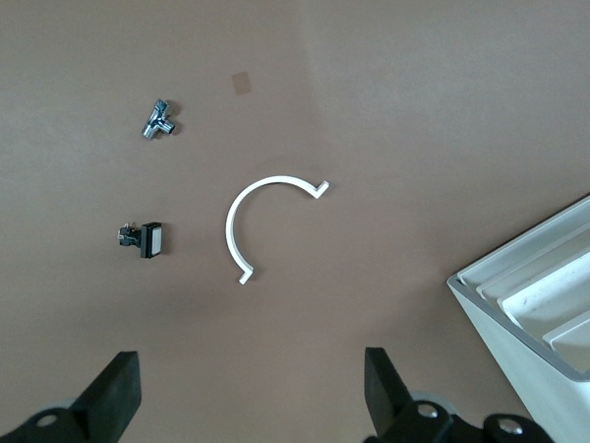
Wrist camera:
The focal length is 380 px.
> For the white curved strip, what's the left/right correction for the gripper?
right: 0.7 cm
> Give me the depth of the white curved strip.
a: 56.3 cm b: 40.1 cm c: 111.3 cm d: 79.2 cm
a
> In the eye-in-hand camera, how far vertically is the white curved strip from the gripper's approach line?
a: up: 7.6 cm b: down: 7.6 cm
a
